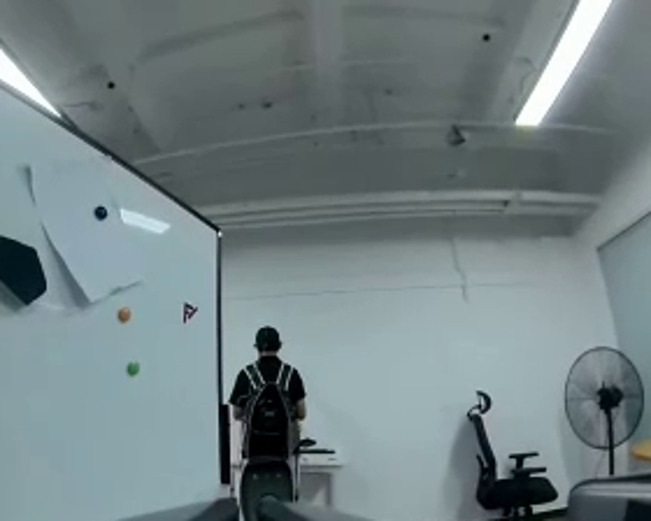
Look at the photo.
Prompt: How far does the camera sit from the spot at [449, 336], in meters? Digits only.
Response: 3.19

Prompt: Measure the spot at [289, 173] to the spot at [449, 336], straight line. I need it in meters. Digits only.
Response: 2.21

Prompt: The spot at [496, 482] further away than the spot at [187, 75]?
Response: No.

